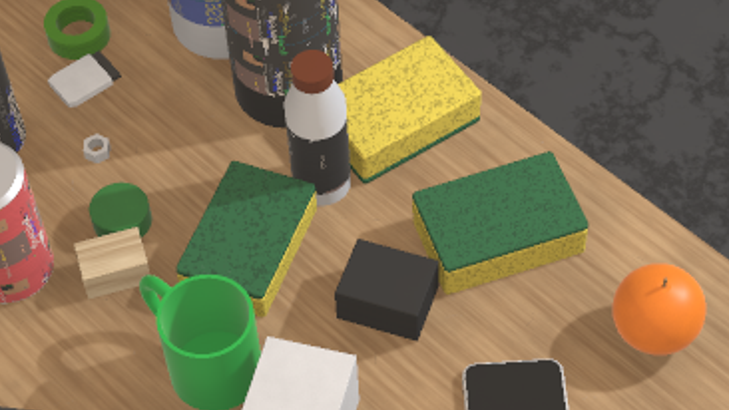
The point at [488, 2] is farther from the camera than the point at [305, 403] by 1.1 m.
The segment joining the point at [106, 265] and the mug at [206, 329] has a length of 0.1 m.
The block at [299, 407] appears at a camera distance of 1.1 m.
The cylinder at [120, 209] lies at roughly 1.3 m from the camera.
